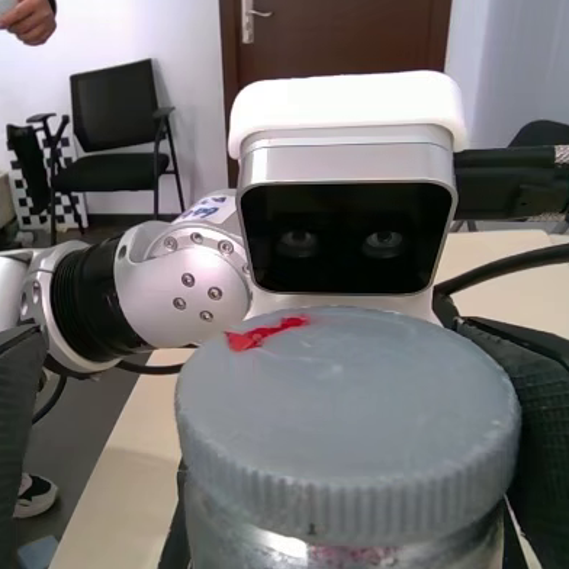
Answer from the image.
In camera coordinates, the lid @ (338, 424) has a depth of 7.1 cm.
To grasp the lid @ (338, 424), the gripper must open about 4.3 cm.
